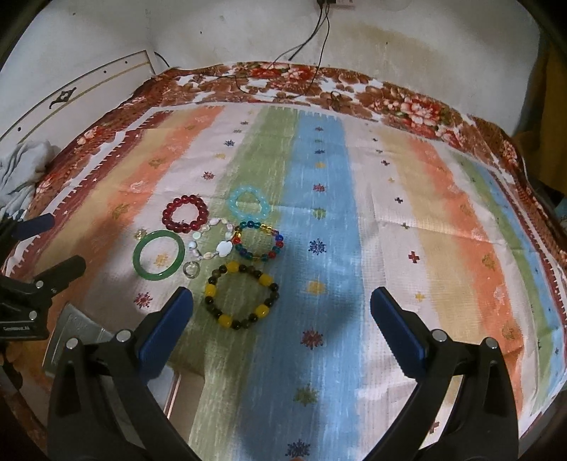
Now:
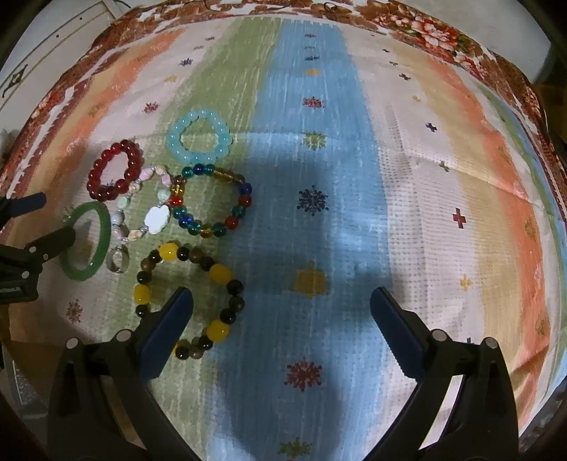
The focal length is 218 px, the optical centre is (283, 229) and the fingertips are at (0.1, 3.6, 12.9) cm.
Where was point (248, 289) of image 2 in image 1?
[281, 289]
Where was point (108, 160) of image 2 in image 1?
[178, 206]
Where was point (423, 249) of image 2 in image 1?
[384, 275]
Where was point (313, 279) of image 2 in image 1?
[317, 286]
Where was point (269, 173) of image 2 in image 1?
[293, 231]
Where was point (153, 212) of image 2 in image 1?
[222, 244]
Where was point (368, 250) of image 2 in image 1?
[349, 274]
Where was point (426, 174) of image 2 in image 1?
[390, 231]
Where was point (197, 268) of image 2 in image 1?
[251, 277]
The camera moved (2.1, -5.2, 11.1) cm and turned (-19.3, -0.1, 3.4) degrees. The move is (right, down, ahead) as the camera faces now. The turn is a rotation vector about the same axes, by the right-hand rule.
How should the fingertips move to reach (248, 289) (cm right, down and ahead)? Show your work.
Same point in image 1: (281, 289)
Lens distortion: small
Corrected for the turn = (281, 289) rotated by (19.3, 0.1, -3.4) degrees = (283, 214)
Shift in y = 214 - 289 = -75 px
Pixels from centre = 214 - 229 = -15 px
Depth = (focal length * move down - pixels from centre * move ahead) / shift = (218 * (-5.2) - (-15) * 11.1) / (-75) = (-1133.6 - (-166.5)) / (-75) = -967.1 / (-75) = 12.9 cm
Right of the camera: about -2.1 cm
Down from the camera: about 3.7 cm
Offset = (right, down, depth) - fingertips = (-2.1, 3.7, 12.9) - (0.1, 3.6, 12.9) = (-2.2, 0.1, 0.0) cm
Between the fingers? maybe
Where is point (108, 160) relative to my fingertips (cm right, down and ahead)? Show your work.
Same point in image 1: (178, 206)
Lens distortion: too large to triangulate
Depth: about 16.6 cm
Right of the camera: about -18.5 cm
Down from the camera: about -7.3 cm
Offset = (right, down, depth) - fingertips = (-18.5, -7.3, 16.6) - (0.1, 3.6, 12.9) = (-18.6, -10.9, 3.7) cm
Between the fingers? no
